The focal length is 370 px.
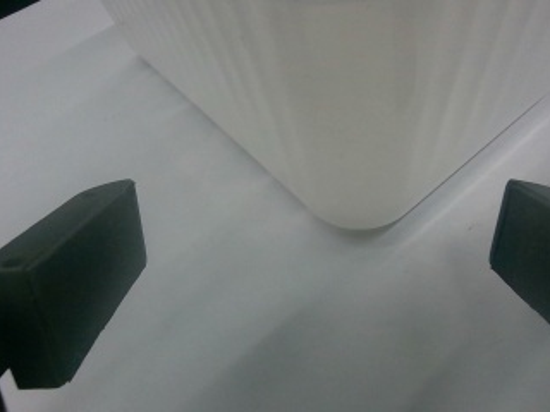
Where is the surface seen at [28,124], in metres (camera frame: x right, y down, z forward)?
(-0.154, -0.051, 0.239)

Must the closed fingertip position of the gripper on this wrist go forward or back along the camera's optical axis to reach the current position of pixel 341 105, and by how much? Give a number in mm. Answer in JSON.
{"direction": "back", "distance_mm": 28}

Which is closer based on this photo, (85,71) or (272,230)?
(272,230)

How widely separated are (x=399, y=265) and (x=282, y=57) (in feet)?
0.280

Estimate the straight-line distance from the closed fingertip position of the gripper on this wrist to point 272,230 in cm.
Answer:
4.6

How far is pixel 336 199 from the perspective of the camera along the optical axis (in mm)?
122

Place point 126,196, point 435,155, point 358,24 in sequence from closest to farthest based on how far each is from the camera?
point 358,24 < point 126,196 < point 435,155

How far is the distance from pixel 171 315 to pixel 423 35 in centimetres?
12.2

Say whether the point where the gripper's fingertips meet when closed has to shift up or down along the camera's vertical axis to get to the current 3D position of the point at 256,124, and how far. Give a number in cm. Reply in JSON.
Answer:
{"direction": "up", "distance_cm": 3.1}

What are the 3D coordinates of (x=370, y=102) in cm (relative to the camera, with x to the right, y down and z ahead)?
(2.1, -2.3, 8.0)

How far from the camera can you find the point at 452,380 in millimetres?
108

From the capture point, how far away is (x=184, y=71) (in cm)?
17.1

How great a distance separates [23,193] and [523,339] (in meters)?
0.232

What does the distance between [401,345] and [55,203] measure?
0.173m

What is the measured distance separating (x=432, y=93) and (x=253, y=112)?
0.195ft

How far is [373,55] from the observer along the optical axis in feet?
0.234

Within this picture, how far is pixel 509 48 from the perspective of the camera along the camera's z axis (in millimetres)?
98

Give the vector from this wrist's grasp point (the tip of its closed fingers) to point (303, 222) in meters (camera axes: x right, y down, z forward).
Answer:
(-0.003, 0.005, 0.041)

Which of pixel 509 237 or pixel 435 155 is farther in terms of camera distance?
pixel 435 155

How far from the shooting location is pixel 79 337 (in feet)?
0.236

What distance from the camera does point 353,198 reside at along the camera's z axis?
0.115 metres

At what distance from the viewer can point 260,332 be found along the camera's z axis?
5.09 inches

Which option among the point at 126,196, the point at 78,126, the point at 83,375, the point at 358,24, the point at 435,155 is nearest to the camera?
the point at 358,24

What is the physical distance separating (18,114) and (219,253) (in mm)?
190

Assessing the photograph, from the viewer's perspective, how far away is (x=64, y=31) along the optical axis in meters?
0.307

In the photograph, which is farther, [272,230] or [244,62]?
[272,230]

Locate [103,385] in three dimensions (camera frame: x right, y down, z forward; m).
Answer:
(-0.059, 0.062, 0.130)
